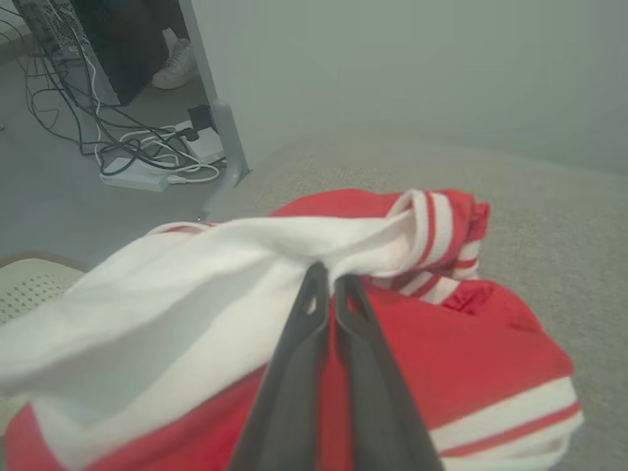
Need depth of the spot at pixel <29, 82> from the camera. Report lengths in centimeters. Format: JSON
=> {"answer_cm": 142.7}
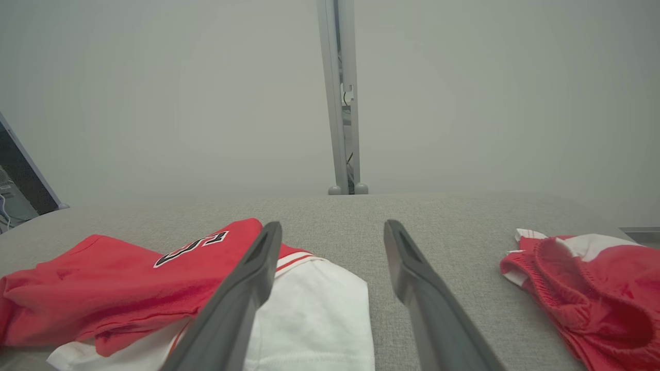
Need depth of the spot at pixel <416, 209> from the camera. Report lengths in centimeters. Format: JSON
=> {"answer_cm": 36.9}
